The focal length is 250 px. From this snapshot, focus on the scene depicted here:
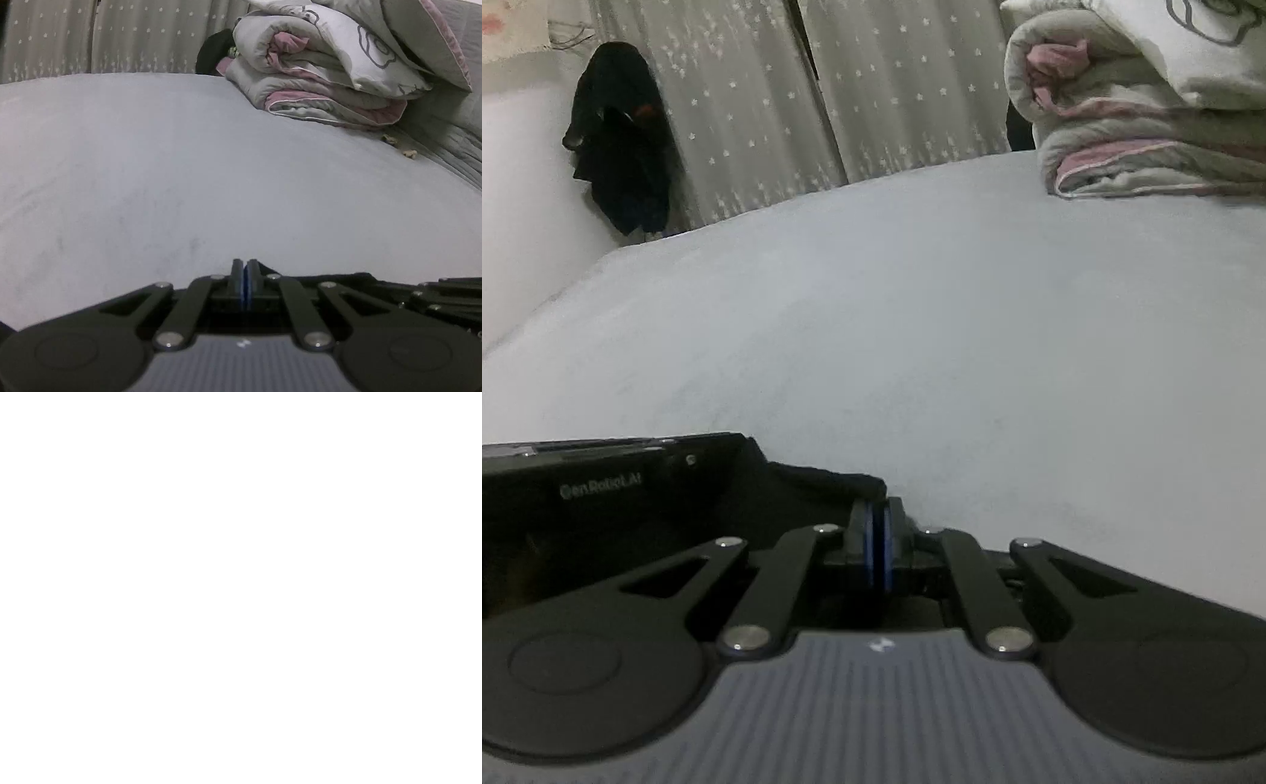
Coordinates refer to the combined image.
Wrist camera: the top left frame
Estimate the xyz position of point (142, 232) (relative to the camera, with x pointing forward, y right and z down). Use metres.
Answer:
(0.169, -0.070, 0.026)

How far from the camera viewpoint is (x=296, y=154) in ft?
1.192

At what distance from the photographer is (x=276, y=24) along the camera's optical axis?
517 mm

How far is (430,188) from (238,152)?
367 mm

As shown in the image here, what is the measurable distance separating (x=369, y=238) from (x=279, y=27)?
54.6cm

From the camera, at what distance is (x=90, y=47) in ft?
4.671

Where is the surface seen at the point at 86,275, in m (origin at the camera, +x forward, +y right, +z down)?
(0.127, -0.093, 0.047)

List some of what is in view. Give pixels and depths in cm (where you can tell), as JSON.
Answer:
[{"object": "curtain", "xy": [144, 21], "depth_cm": 147.5}, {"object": "folded quilt", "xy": [331, 78], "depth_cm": 58.3}, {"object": "dark strip", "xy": [331, 276]}, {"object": "grey bed sheet", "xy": [212, 170], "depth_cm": 26.9}]

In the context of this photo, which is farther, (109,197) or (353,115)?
(353,115)

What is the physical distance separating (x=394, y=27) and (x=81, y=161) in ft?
2.209

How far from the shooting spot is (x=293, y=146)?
39.5 centimetres

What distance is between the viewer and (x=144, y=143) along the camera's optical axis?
11.85 inches

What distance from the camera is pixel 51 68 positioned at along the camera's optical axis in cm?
134.7

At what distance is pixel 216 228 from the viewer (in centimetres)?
19.0

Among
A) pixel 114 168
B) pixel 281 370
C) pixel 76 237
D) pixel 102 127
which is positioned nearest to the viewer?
pixel 281 370

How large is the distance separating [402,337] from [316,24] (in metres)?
0.705

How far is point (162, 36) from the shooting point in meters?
1.599

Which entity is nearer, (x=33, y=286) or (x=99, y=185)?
(x=33, y=286)
